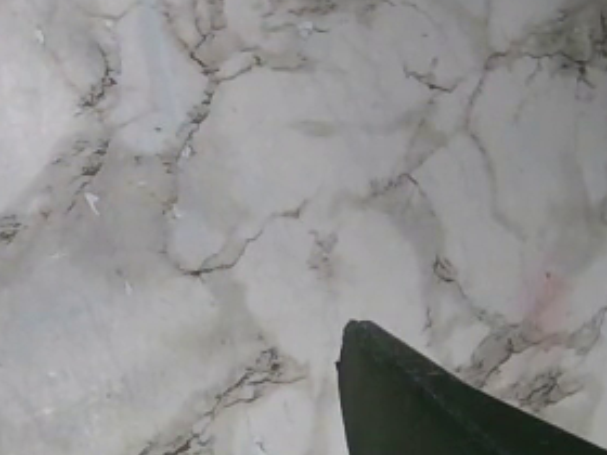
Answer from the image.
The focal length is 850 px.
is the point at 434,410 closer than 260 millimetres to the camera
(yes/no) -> yes
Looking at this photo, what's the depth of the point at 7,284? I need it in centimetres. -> approx. 20.5 centimetres
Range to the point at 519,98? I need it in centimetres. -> approx. 36.8 centimetres
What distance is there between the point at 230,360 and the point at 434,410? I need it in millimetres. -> approx. 153 millimetres
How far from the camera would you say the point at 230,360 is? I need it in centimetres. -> approx. 25.2 centimetres
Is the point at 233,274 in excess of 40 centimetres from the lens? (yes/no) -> no
